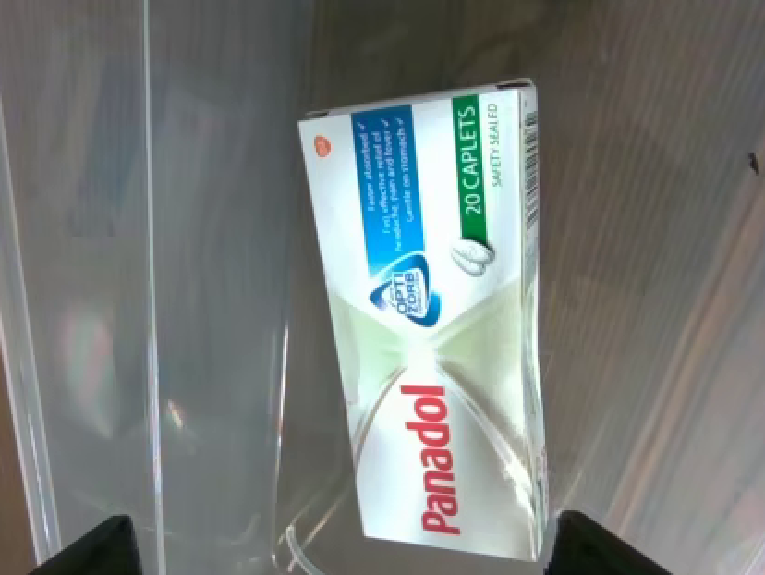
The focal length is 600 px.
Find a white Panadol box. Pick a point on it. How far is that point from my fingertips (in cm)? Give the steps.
Where the fingertips would meet: at (344, 546), depth ≈ 9.5 cm
White Panadol box: at (420, 163), depth ≈ 12.9 cm
Ahead = object depth - fingertip depth = 12.9 - 9.5 = 3.4 cm
Right of the fingertips ≈ 1.6 cm
Down from the fingertips ≈ -7.0 cm
Distance = √(ahead² + right² + down²) = √(3.4² + 1.6² + (-7.0)²) = 7.9 cm
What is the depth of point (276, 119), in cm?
17.4
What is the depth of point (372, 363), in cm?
15.4
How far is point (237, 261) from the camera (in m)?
0.199
